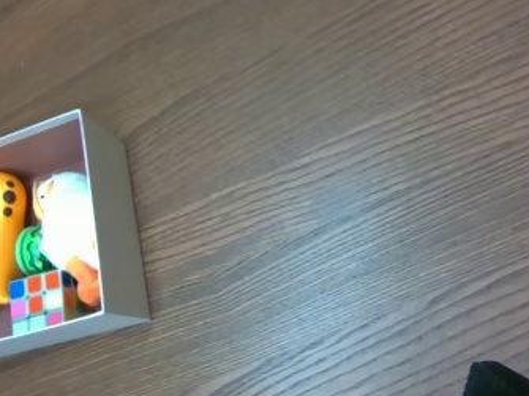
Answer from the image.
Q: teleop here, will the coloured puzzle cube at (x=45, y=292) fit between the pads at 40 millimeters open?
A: nope
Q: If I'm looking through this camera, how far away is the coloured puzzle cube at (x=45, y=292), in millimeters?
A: 470
